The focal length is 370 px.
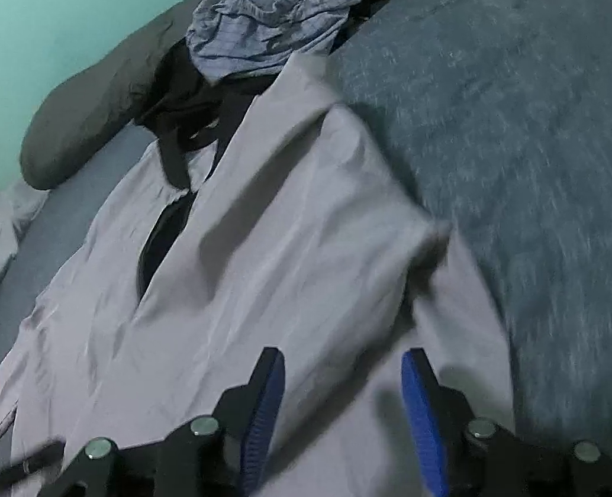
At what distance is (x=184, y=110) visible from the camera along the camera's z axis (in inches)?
19.87

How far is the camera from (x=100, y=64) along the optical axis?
0.915 m

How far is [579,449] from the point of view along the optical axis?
0.183 feet

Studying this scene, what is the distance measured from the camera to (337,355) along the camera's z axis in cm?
16.0

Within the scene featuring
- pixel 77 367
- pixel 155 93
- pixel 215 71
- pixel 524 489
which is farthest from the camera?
pixel 155 93

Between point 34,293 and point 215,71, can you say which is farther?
point 34,293

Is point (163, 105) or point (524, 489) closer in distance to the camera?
point (524, 489)

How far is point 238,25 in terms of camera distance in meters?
0.449

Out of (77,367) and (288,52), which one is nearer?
(77,367)

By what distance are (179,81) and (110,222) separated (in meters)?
0.277

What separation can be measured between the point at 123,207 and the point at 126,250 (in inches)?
3.40

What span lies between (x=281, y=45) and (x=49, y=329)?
1.626ft

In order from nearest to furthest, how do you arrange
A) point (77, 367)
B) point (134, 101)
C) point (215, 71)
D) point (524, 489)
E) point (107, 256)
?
point (524, 489), point (77, 367), point (107, 256), point (215, 71), point (134, 101)

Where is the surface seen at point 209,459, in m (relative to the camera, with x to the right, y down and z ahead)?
(-0.024, 0.048, 0.072)

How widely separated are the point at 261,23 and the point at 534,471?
1.801ft

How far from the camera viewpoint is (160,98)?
57.3cm

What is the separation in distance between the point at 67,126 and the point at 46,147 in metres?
0.132

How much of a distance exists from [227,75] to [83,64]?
1.030 metres

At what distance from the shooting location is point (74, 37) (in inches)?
37.58

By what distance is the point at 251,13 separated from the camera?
1.441 ft

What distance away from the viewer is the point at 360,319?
0.525 ft

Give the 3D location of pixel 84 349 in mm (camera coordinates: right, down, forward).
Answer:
(-231, 100, 314)

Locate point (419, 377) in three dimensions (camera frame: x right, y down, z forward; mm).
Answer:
(33, 38, 97)
